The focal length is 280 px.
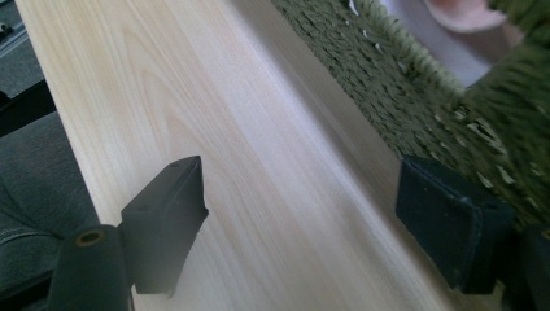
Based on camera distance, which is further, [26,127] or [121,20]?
[26,127]

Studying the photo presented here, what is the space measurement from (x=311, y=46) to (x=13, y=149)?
1.081 ft

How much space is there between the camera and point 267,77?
0.180 m

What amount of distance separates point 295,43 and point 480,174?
130 millimetres

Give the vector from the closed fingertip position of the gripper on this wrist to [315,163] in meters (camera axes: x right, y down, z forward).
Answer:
(0.015, -0.001, 0.051)

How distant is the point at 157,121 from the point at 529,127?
0.184 m

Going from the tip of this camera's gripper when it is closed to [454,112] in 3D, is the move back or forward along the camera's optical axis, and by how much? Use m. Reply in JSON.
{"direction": "back", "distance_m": 0.021}

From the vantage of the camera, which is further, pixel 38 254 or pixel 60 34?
pixel 38 254

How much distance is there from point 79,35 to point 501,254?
0.275 m

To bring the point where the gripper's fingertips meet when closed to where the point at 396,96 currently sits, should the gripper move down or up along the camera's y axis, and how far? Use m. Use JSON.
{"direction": "up", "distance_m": 0.031}

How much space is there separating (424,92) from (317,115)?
0.245 feet

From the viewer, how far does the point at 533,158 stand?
0.075 m

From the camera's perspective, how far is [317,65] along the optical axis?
175 millimetres

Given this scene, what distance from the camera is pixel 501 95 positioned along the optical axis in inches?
2.82

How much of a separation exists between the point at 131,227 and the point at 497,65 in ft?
0.316

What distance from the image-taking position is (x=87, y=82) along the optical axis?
20.3 centimetres

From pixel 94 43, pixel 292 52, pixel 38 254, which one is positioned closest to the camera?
pixel 292 52

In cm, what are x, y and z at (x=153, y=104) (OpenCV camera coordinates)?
(-8.2, -3.4, 19.0)

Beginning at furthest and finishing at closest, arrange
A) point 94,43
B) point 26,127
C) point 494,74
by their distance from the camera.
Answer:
1. point 26,127
2. point 94,43
3. point 494,74

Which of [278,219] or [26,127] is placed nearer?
[278,219]

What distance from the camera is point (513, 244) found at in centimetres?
6.4

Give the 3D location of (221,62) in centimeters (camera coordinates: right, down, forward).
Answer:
(-3.6, -6.2, 18.8)

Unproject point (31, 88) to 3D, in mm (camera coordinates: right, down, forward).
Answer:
(-364, -100, 420)

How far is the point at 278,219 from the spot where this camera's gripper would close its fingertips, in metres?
0.057

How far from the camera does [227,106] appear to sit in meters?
0.180

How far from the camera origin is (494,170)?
3.56 inches

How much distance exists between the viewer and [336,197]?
15.7 centimetres
